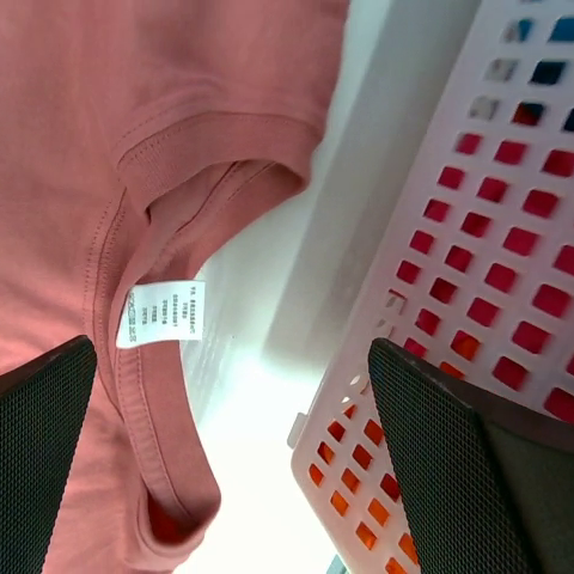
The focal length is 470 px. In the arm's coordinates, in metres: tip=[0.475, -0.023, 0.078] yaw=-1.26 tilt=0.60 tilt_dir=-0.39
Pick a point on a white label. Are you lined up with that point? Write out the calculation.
White label: at (162, 311)
Going straight down, the gripper lands at: (183, 286)
Offset right in the picture ≈ -0.010 m
Offset up in the picture ≈ -0.008 m
Picture right, in the arm's axes = (cos(yaw), sin(yaw)) = (cos(-1.26), sin(-1.26)) = (0.306, -0.952)
Picture up, in the arm's axes = (-sin(yaw), cos(yaw)) = (0.952, 0.306)
Move = offset right * picture right + offset up * picture up = -0.010 * (0.306, -0.952) + (-0.008) * (0.952, 0.306) = (-0.011, 0.007) m
Target = tip + move = (0.475, -0.023) + (-0.011, 0.007) = (0.464, -0.016) m
Length of the move = sqrt((-0.011)^2 + 0.007^2) = 0.013 m
Lined up (within 0.02 m)? 0.013 < 0.02, so yes
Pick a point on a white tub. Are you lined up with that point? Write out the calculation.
White tub: at (475, 300)
Going straight down, the gripper lands at: (183, 286)
Offset right in the picture ≈ 0.076 m
Offset up in the picture ≈ 0.012 m, after correcting for the viewing angle (in raw pixels, the point is below the landing spot)
Picture right, in the arm's axes = (cos(yaw), sin(yaw)) = (cos(-1.26), sin(-1.26)) = (0.306, -0.952)
Picture up, in the arm's axes = (-sin(yaw), cos(yaw)) = (0.952, 0.306)
Move = offset right * picture right + offset up * picture up = 0.076 * (0.306, -0.952) + 0.012 * (0.952, 0.306) = (0.035, -0.069) m
Target = tip + move = (0.475, -0.023) + (0.035, -0.069) = (0.510, -0.092) m
Length of the move = sqrt(0.035^2 + (-0.069)^2) = 0.077 m
Lined up (within 0.02 m)? 0.077 >= 0.02, so no
